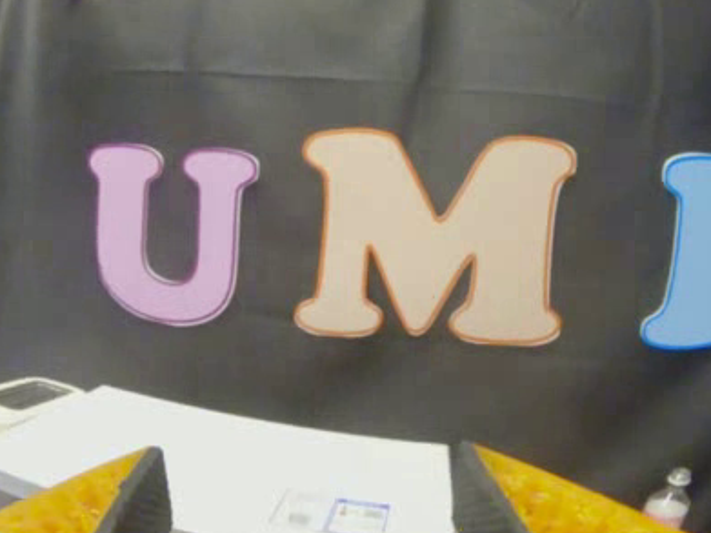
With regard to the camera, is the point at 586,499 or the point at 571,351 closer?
the point at 586,499

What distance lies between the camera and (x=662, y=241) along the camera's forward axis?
0.749 metres

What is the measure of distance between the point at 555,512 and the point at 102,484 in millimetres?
106

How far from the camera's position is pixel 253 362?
2.800 ft

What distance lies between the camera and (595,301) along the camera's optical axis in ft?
2.539

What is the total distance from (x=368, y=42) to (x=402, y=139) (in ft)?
0.557

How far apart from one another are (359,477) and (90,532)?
1.509 feet

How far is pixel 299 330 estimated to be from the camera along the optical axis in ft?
2.755

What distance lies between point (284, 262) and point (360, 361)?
0.195 metres

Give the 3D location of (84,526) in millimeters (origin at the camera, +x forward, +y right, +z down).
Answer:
(105, -56, 65)

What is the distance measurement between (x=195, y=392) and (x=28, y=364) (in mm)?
307

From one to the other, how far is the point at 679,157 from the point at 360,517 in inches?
26.51

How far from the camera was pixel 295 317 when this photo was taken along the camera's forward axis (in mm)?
839

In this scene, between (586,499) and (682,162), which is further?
(682,162)

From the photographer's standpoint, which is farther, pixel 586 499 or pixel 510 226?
pixel 510 226

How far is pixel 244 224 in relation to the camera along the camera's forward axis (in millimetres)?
830

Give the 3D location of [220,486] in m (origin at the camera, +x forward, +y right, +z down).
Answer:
(0.474, -0.114, 0.223)

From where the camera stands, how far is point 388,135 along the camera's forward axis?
31.12 inches

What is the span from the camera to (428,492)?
0.500 meters

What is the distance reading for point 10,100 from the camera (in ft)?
2.769

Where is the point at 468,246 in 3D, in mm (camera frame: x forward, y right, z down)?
(793, 156, -29)
